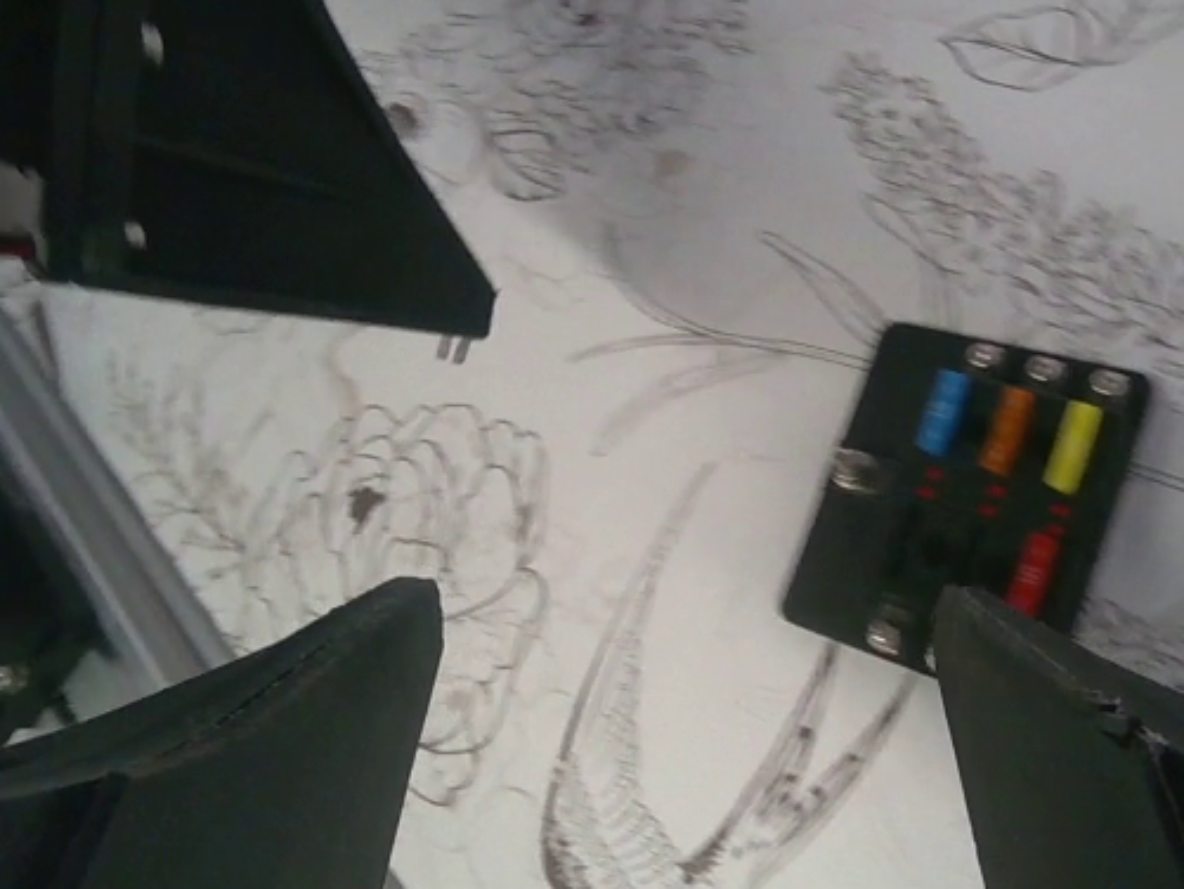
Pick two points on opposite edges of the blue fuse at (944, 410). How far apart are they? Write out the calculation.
True size ≈ 1.9 cm
Edges: (928, 452), (958, 375)
Size in the image = sqrt((958 - 928)^2 + (452 - 375)^2) = 83 px
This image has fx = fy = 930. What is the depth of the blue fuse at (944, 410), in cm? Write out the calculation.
Distance = focal length * true size / size in the image = 930 * 1.9 / 83 = 21.3 cm
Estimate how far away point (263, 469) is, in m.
0.35
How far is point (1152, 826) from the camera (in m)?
0.08
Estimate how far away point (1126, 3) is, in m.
0.25
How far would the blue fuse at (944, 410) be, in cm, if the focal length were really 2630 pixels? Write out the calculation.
Distance = focal length * true size / size in the image = 2630 * 1.9 / 83 = 60.2 cm
